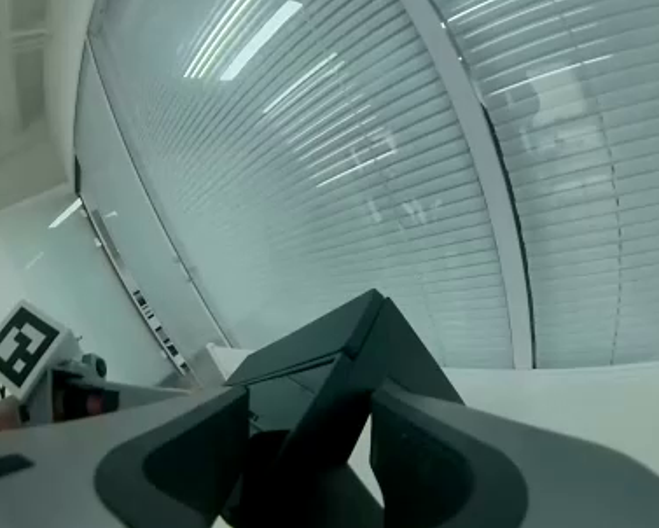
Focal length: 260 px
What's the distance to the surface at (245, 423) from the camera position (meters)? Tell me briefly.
The surface at (245, 423) sits 0.088 metres from the camera.

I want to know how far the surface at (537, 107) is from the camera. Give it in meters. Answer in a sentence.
From where the picture was taken, the surface at (537, 107) is about 0.272 metres away.

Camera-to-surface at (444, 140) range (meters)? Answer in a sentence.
Along the camera's viewing axis, the surface at (444, 140) is 0.366 metres out.

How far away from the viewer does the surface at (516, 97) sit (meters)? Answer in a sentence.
In camera coordinates, the surface at (516, 97) has a depth of 0.281 metres.

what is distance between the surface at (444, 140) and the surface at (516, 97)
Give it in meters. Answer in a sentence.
Taking depth into account, the surface at (444, 140) and the surface at (516, 97) are 0.120 metres apart.

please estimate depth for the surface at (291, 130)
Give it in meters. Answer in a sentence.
Relative to the camera, the surface at (291, 130) sits at a depth of 0.491 metres.

